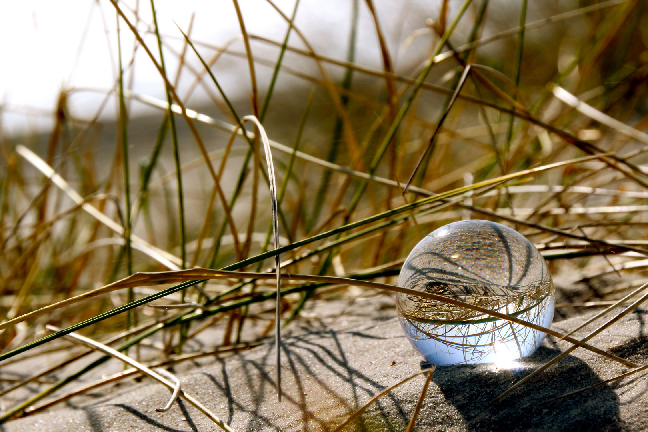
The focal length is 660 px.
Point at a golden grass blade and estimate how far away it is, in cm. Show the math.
Position in the image: (338, 280)
Endpoints: (113, 284), (630, 362)
Apparent size = √((630 − 113)² + (362 − 284)²) = 523 px
Real size ≈ 25.0 cm
Depth = focal length × real size ÷ apparent size = 660 × 25.0 ÷ 523 = 31.5 cm
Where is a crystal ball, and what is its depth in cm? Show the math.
Position in the image: (477, 283)
Endpoints: (397, 306), (553, 282)
Apparent size = √((553 − 397)² + (306 − 282)²) = 158 px
Real size ≈ 8.2 cm
Depth = focal length × real size ÷ apparent size = 660 × 8.2 ÷ 158 = 34.3 cm
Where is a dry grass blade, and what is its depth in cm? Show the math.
Position in the image: (276, 239)
Endpoints: (253, 115), (280, 401)
Apparent size = √((280 − 253)² + (401 − 115)²) = 287 px
Real size ≈ 14.2 cm
Depth = focal length × real size ÷ apparent size = 660 × 14.2 ÷ 287 = 32.7 cm
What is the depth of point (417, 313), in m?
0.347
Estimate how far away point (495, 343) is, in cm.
34.0
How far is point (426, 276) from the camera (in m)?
0.349
